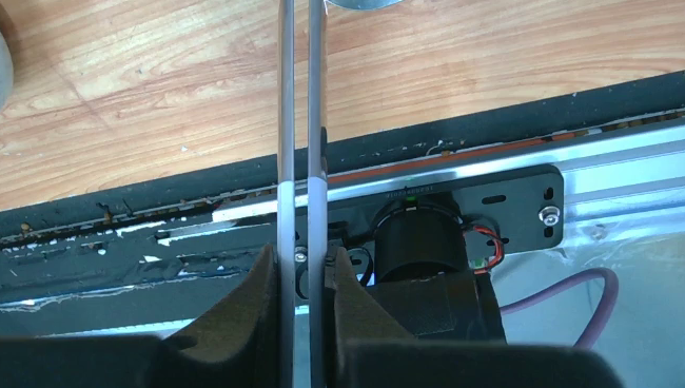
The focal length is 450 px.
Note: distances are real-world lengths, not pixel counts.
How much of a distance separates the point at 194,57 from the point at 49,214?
0.228 metres

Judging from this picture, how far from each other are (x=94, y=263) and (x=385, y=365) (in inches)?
16.73

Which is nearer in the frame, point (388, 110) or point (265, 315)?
point (265, 315)

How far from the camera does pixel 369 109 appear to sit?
286mm

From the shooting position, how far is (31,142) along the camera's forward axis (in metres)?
0.317

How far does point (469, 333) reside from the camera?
0.208m

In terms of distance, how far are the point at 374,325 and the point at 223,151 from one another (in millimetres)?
250

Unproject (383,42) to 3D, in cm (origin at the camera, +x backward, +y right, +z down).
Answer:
(-26.0, 2.3, -8.6)

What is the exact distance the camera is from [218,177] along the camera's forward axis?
1.142 feet

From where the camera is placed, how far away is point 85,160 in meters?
0.324

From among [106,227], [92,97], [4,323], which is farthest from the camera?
[4,323]

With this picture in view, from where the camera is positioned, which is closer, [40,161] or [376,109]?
[376,109]

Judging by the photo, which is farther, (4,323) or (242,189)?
(4,323)

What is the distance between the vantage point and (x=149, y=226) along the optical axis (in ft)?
1.190

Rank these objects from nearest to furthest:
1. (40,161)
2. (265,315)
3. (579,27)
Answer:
(265,315)
(579,27)
(40,161)

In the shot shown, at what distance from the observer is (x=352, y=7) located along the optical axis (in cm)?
23.5

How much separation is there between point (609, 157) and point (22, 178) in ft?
1.391

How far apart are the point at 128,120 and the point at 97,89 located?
27 mm

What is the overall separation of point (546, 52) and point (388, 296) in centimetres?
16.3

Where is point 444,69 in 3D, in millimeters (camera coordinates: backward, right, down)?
(-267, 59, -73)

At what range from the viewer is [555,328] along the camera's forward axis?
39.9 centimetres

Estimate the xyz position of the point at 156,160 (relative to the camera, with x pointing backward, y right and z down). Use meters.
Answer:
(-0.320, -0.133, -0.024)

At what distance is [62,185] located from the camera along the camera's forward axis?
34.0 centimetres
